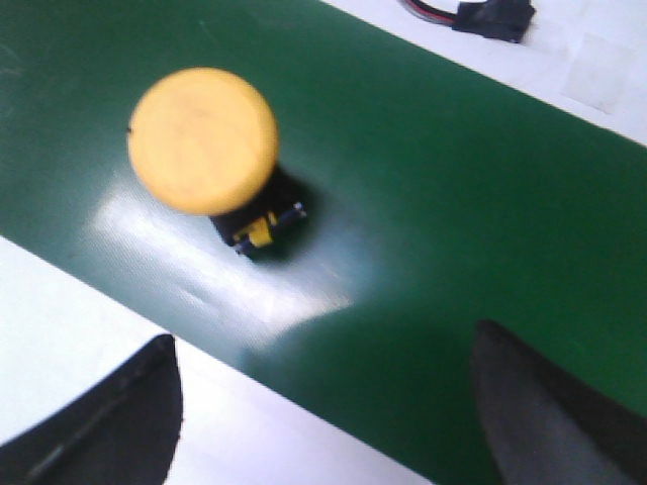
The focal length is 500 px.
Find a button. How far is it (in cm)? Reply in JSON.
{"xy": [203, 139], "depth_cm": 11.3}
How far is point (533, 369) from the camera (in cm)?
9.0
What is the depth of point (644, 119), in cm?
26.9
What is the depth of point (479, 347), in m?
0.11
